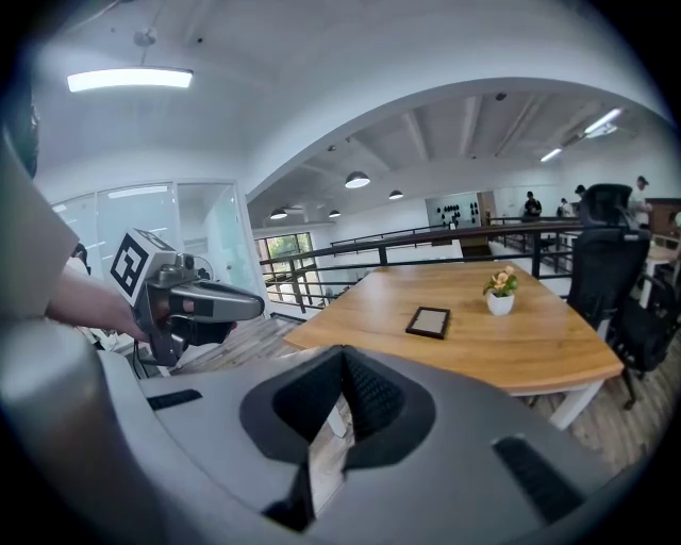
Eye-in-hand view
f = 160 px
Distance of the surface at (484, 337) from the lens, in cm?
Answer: Approximately 32.6 centimeters.
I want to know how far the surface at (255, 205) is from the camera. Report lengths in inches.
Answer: Approximately 172.7 inches.
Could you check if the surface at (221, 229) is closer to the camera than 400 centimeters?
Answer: Yes.
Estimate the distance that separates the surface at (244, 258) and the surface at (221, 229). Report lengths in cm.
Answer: Approximately 87.9 centimeters.
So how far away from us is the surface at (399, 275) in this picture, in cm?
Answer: Approximately 101.5 centimeters.
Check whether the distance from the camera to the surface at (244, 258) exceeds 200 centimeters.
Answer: Yes.
